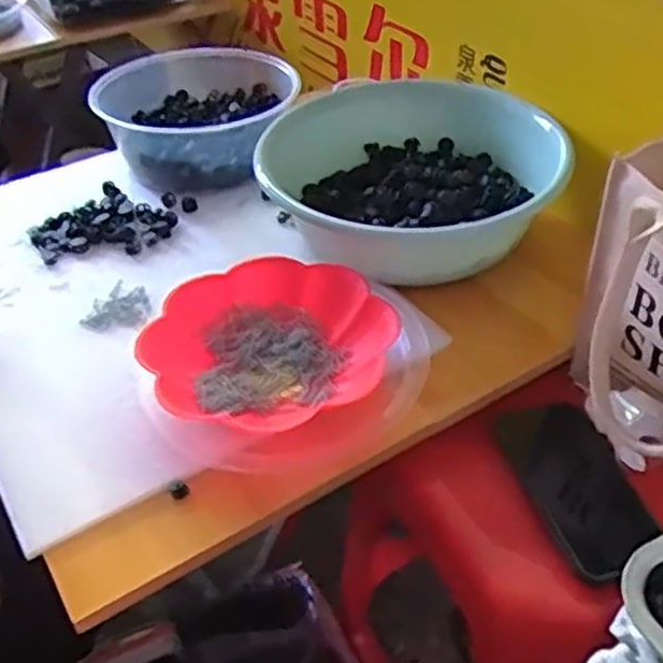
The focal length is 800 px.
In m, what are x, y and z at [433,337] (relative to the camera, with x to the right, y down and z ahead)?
(0.087, 0.005, 0.677)

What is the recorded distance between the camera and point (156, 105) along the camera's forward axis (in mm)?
994

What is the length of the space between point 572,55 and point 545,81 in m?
0.061

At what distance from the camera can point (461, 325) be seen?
0.754m

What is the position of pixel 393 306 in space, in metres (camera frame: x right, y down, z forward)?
(0.052, -0.021, 0.668)

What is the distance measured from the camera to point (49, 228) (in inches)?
32.50

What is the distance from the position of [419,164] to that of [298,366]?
288mm

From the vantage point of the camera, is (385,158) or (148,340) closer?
(148,340)

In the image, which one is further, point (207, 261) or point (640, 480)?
point (207, 261)

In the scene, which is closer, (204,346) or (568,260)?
(204,346)

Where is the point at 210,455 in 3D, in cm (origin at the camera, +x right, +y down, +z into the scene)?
(-9.3, 9.5, 62.0)

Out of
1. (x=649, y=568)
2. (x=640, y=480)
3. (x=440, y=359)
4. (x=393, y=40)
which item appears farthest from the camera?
(x=393, y=40)

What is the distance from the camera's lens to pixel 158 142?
894 millimetres

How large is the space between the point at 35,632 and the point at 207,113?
2.039 feet

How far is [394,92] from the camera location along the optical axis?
0.867 meters

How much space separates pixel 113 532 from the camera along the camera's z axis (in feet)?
1.863

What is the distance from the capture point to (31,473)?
584 millimetres

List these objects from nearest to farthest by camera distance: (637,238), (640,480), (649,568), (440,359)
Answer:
(649,568) → (637,238) → (640,480) → (440,359)

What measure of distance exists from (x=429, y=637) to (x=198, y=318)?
55.8 cm

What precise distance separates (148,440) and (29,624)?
377mm

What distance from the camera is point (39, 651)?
34.15 inches

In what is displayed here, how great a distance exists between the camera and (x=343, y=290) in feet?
2.259

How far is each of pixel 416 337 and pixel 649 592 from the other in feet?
0.932
